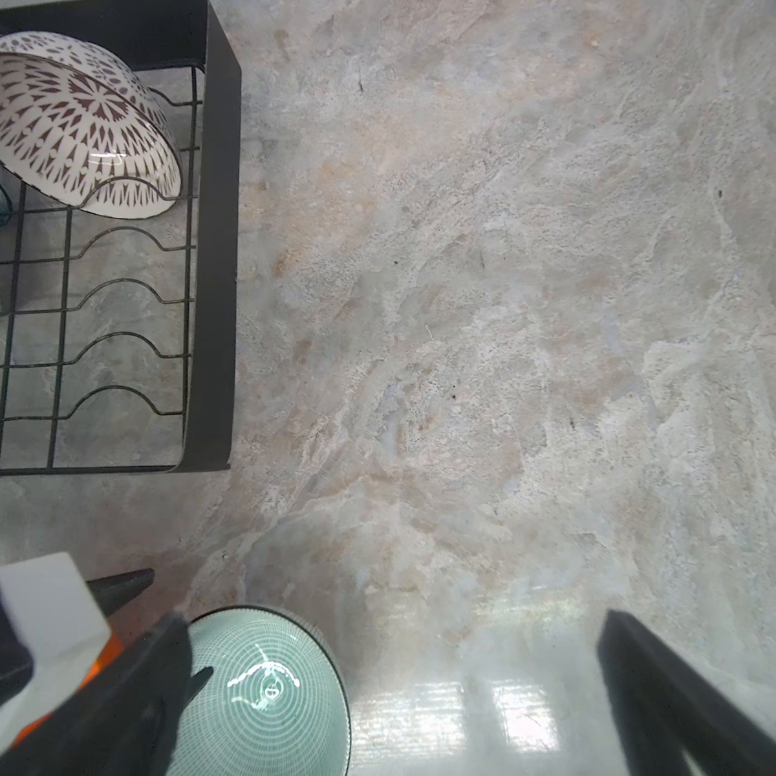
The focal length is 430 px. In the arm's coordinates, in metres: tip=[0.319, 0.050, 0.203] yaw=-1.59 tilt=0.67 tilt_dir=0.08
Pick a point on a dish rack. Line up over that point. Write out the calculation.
Dish rack: pixel (90, 386)
Going straight down, the gripper lands at: (416, 533)
Offset right in the picture ≈ -0.232 m
Offset up in the picture ≈ 0.095 m
Picture right, in the arm's axes = (cos(yaw), sin(yaw)) = (cos(-1.59), sin(-1.59)) = (-0.019, -1.000)
Picture up, in the arm's axes = (-sin(yaw), cos(yaw)) = (1.000, -0.019)
Move = offset right × picture right + offset up × picture up = -0.232 × (-0.019, -1.000) + 0.095 × (1.000, -0.019) = (0.099, 0.230) m
Target = tip + move = (0.319, 0.050) + (0.099, 0.230) = (0.418, 0.280) m
Distance to move = √(0.099² + 0.230²) = 0.250 m
Lined up before the move (within 0.02 m)? 0.250 ≥ 0.02, so no
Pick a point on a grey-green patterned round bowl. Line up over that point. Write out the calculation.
Grey-green patterned round bowl: pixel (263, 720)
Going straight down, the gripper lands at: (416, 533)
Offset right in the picture ≈ -0.092 m
Offset up in the picture ≈ -0.100 m
Picture right, in the arm's axes = (cos(yaw), sin(yaw)) = (cos(-1.59), sin(-1.59)) = (-0.019, -1.000)
Picture up, in the arm's axes = (-sin(yaw), cos(yaw)) = (1.000, -0.019)
Move = offset right × picture right + offset up × picture up = -0.092 × (-0.019, -1.000) + (-0.100) × (1.000, -0.019) = (-0.098, 0.094) m
Target = tip + move = (0.319, 0.050) + (-0.098, 0.094) = (0.221, 0.144) m
Distance to move = √((-0.098)² + 0.094²) = 0.136 m
Lined up before the move (within 0.02 m)? 0.136 ≥ 0.02, so no
